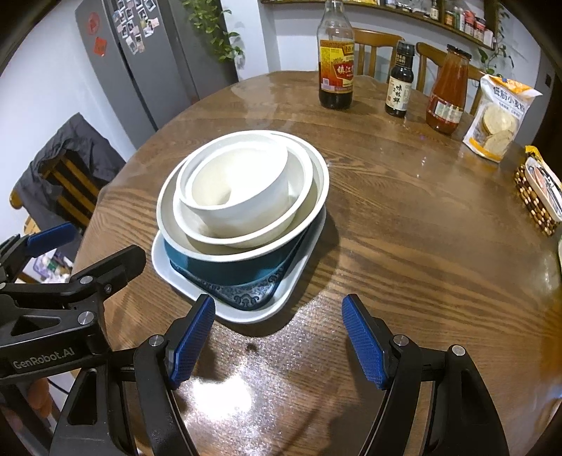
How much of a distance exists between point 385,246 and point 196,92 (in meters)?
1.246

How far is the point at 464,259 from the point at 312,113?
0.332 metres

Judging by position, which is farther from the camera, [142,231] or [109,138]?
[109,138]

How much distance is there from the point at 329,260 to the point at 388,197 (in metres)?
0.111

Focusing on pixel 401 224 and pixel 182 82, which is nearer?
pixel 401 224

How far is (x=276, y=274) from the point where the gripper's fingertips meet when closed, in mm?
41

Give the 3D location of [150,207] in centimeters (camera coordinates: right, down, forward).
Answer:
(-17.8, -4.6, 26.0)

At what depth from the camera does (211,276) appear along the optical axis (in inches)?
6.53

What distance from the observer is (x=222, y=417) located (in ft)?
0.432

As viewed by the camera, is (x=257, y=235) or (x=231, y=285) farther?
(x=231, y=285)

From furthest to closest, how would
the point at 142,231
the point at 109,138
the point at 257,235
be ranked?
the point at 109,138
the point at 142,231
the point at 257,235

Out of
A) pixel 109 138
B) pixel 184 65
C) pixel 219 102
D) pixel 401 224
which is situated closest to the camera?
pixel 401 224

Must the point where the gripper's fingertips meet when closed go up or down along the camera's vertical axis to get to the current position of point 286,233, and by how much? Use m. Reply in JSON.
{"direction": "up", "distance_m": 0.041}

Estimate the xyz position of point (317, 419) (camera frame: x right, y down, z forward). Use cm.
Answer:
(3.0, 14.3, 12.6)

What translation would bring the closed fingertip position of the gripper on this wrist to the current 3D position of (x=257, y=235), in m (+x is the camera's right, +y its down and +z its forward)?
(-0.014, -0.040, 0.004)

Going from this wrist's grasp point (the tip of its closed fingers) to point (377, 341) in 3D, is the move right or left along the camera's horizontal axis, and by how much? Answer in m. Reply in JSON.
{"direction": "right", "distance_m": 0.039}

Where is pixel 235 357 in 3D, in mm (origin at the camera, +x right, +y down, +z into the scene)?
(-37, 98, 160)

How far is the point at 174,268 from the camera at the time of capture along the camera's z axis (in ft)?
0.639

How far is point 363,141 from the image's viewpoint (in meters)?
0.283

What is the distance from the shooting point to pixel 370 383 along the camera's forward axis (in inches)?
5.38

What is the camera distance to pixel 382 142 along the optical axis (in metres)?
0.280

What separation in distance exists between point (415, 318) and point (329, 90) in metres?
0.365

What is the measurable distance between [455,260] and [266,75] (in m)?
0.622

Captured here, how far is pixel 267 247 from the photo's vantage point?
5.01 inches

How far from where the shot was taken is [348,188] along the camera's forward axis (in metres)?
0.238

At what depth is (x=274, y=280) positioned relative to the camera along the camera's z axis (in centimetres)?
17.3

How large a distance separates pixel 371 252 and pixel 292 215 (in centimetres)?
10.2
